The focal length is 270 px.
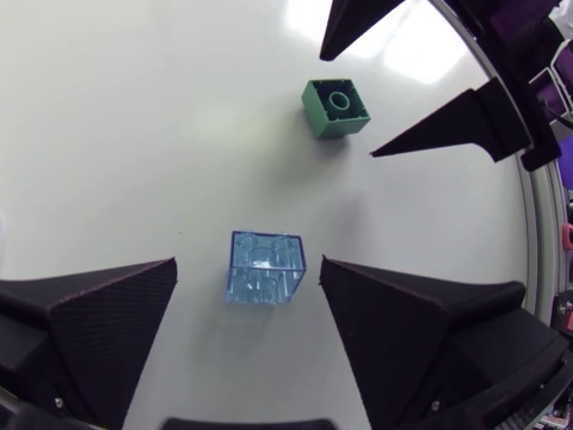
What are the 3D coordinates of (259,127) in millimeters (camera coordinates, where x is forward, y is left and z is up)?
(158, 16, 53)

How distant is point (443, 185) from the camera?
18.5 centimetres

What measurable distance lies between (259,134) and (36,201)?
0.149m

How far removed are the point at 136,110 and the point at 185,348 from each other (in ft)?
0.470

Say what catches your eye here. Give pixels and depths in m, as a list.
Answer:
- blue brick (267, 269): 0.114 m

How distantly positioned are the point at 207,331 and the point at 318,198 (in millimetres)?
96

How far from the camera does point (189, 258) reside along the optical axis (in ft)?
0.435

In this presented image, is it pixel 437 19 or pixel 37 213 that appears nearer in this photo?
pixel 37 213

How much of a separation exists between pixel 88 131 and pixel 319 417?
0.227 m

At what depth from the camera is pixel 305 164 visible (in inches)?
6.28

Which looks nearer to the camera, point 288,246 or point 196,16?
point 288,246

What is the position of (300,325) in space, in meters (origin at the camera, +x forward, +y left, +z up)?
(0.139, -0.009, -0.060)

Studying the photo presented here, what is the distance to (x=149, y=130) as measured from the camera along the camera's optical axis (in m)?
0.141

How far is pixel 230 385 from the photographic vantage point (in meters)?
0.123

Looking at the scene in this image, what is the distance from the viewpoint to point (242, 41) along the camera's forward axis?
0.171 meters

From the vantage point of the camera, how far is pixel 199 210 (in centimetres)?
13.9

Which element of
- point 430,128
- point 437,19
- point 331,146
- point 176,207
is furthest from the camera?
point 437,19

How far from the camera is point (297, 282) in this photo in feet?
0.383
